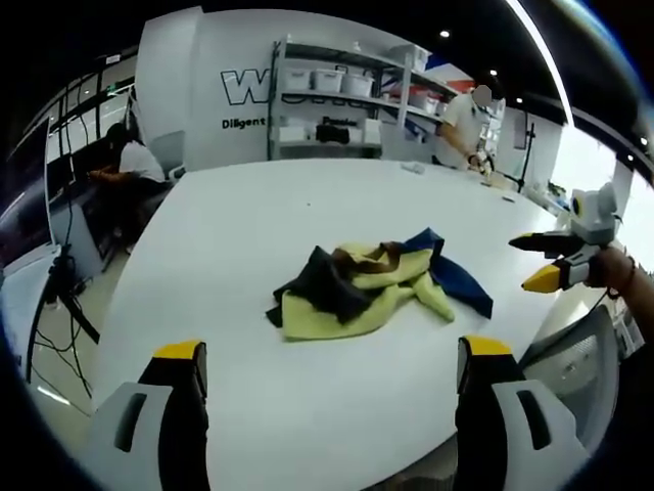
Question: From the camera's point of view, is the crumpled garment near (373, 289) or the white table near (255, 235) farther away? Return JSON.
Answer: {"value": "white table"}

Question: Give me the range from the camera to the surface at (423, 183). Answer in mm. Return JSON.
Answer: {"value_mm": 920}

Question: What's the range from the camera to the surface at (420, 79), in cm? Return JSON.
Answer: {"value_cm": 215.7}

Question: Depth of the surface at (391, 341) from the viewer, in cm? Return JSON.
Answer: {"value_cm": 26.2}

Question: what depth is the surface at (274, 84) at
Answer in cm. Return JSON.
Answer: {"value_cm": 194.5}

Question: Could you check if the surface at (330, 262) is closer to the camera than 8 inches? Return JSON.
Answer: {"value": false}

